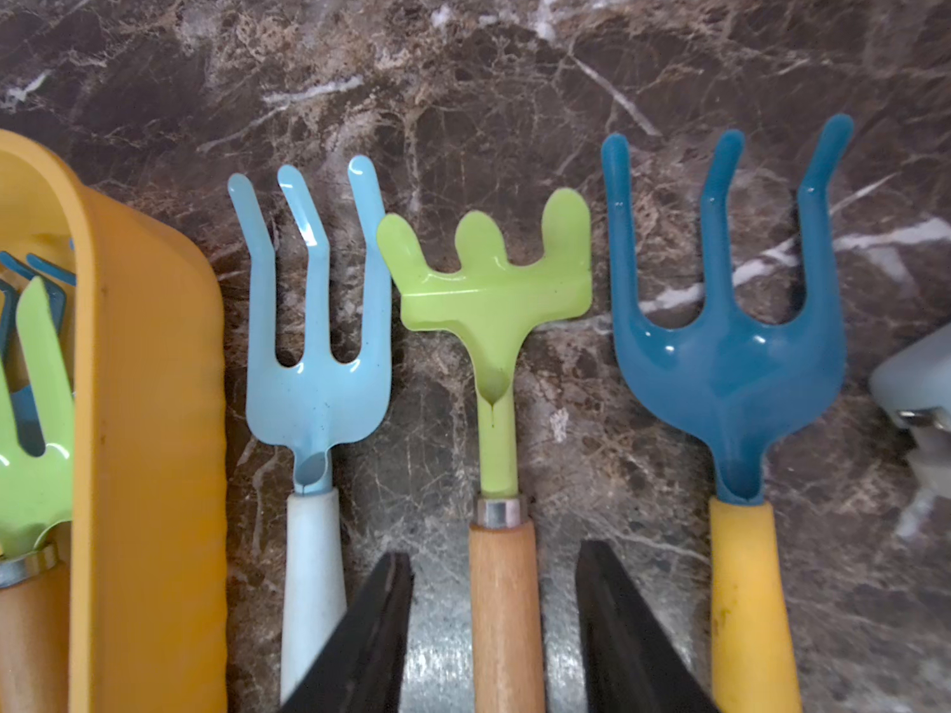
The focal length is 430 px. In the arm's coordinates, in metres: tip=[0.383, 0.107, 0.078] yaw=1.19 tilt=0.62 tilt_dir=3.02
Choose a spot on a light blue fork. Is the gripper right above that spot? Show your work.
Light blue fork: at (315, 405)
Spot straight below the gripper: (510, 518)
Gap right in the picture ≈ -0.076 m
Gap up in the picture ≈ 0.033 m
Picture right, in the arm's axes = (cos(yaw), sin(yaw)) = (cos(1.19), sin(1.19)) = (0.372, 0.928)
Picture up, in the arm's axes = (-sin(yaw), cos(yaw)) = (-0.928, 0.372)
Move = gap right × picture right + gap up × picture up = -0.076 × (0.372, 0.928) + 0.033 × (-0.928, 0.372) = (-0.059, -0.058) m
Target = tip + move = (0.383, 0.107) + (-0.059, -0.058) = (0.324, 0.049) m
Distance to move = √((-0.059)² + (-0.058)²) = 0.083 m
Lined up (within 0.02 m)? 0.083 ≥ 0.02, so no
